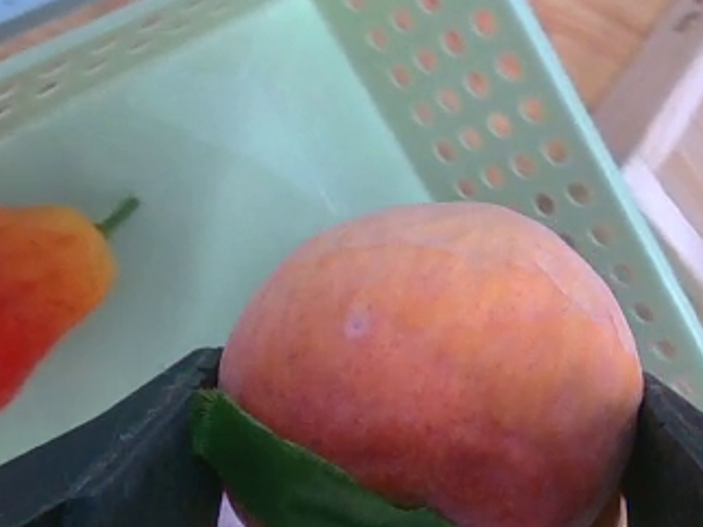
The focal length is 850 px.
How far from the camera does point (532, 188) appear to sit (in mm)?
275

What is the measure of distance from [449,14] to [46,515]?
216 millimetres

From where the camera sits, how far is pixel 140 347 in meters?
0.261

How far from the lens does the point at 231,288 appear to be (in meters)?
0.277

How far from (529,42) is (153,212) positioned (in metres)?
0.125

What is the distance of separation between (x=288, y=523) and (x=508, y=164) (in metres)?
0.187

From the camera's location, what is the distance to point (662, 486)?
0.292ft

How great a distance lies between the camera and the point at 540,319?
0.116m

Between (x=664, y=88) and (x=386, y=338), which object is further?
(x=664, y=88)

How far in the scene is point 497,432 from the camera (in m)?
0.109

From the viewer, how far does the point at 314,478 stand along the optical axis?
0.365ft

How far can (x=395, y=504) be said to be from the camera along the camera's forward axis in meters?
0.111

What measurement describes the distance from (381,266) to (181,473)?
41mm

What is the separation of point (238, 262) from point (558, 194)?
105 millimetres

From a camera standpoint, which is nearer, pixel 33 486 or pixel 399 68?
pixel 33 486

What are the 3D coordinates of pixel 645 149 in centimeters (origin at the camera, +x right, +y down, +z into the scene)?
(10.7, -4.1, 30.1)

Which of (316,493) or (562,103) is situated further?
(562,103)

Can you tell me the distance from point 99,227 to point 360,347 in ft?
0.536

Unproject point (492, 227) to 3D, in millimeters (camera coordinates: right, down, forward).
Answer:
(21, -5, 127)

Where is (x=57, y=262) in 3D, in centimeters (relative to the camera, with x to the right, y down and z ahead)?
(-7.2, 0.0, 21.7)

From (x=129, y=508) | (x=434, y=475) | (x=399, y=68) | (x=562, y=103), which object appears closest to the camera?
(x=129, y=508)

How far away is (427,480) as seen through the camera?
10.9 centimetres

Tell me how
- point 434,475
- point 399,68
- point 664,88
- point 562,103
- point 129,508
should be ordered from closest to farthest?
point 129,508 < point 434,475 < point 562,103 < point 399,68 < point 664,88
